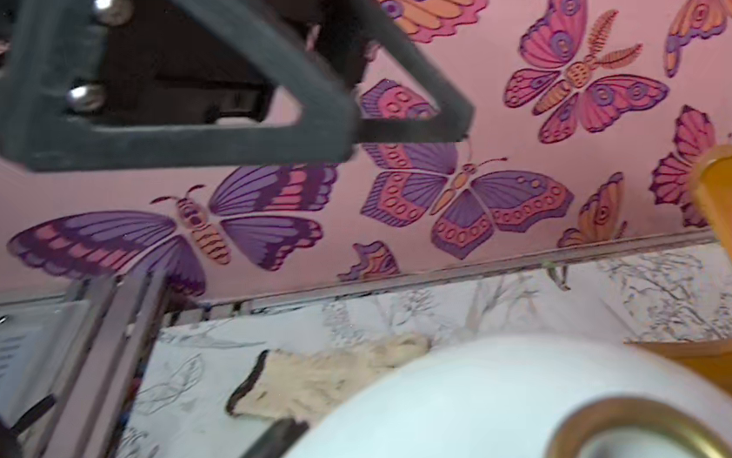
When the surface at x=251, y=51 and the surface at x=148, y=282 are compared by distance to the camera, the closer is the surface at x=251, y=51.
Of the surface at x=660, y=415 and the surface at x=204, y=148, the shallower in depth is the surface at x=660, y=415.
Measured from the camera, the surface at x=342, y=347 is 63.2 cm away.
The camera is separated from the surface at x=526, y=339 by 8.1 cm.
The surface at x=460, y=12 has a depth from the camera of 59.6 cm.
The surface at x=251, y=51 and the surface at x=660, y=415 sit about 11.8 cm from each other.
